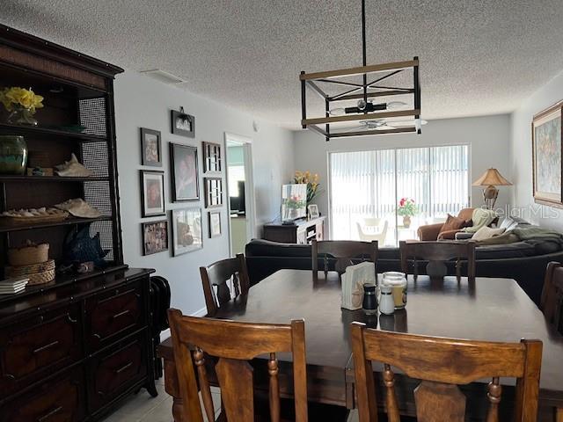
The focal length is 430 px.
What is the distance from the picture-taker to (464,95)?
197 inches

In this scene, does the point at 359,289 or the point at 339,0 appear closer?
the point at 359,289

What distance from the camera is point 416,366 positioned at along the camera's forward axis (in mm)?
1024

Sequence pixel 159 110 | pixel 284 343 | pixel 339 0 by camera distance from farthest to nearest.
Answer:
pixel 159 110 > pixel 339 0 > pixel 284 343

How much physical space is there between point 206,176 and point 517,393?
4.02 m

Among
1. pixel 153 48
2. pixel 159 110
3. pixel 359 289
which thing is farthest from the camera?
pixel 159 110

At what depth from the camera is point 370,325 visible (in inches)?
66.7

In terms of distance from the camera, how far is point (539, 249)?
10.7 feet

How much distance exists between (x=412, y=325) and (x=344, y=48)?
7.00 ft

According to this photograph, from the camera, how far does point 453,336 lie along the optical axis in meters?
1.53

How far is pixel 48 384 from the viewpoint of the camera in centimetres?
209

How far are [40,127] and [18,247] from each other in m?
0.67

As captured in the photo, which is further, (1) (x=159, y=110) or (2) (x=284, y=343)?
(1) (x=159, y=110)

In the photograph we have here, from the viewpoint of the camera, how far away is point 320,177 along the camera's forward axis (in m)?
7.80

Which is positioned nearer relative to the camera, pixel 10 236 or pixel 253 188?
pixel 10 236

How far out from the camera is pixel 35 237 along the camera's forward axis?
8.59 ft

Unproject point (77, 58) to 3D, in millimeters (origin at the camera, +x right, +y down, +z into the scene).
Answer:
(-1171, -878, 2459)

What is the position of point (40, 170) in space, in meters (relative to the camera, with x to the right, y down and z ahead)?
(-1.36, -0.23, 2.41)

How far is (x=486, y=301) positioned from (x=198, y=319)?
1.41 metres

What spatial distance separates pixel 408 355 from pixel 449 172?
21.9 feet

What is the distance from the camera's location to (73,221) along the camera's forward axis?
8.36 feet

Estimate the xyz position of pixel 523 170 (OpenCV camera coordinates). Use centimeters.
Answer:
(328, -54, 578)

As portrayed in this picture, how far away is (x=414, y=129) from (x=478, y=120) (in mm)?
5226
